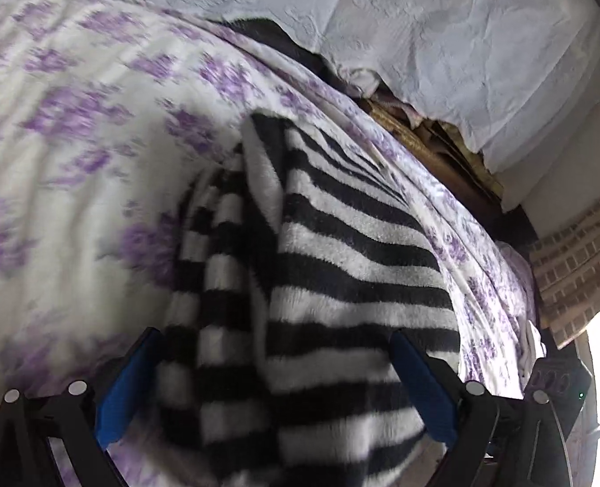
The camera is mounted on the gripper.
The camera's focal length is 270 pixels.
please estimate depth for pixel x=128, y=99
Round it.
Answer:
6 in.
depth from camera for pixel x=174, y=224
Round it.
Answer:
5 in.
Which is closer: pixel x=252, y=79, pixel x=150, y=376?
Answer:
Pixel x=150, y=376.
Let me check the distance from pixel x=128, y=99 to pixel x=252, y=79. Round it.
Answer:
6 in.
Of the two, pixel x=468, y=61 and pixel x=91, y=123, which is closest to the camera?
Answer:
Pixel x=91, y=123.
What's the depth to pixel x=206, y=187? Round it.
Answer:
5 in.
